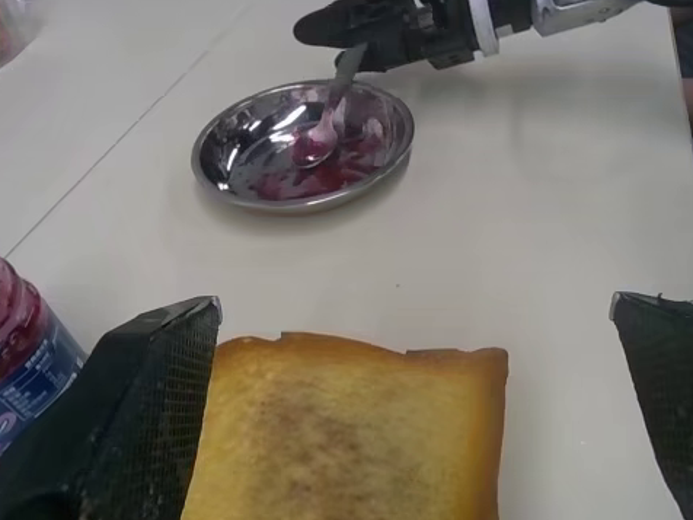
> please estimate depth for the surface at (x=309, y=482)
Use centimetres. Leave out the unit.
20.6
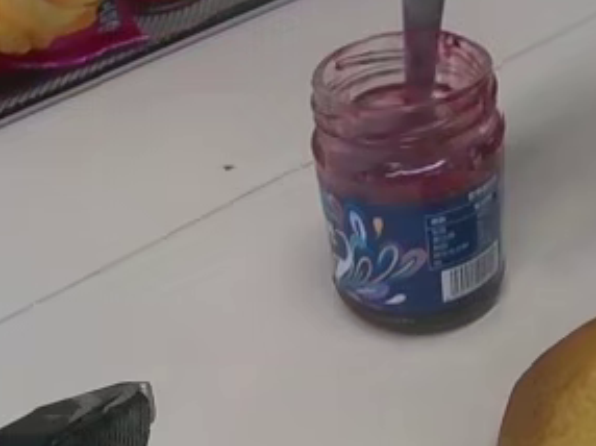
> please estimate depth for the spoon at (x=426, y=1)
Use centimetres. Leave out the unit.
25.1
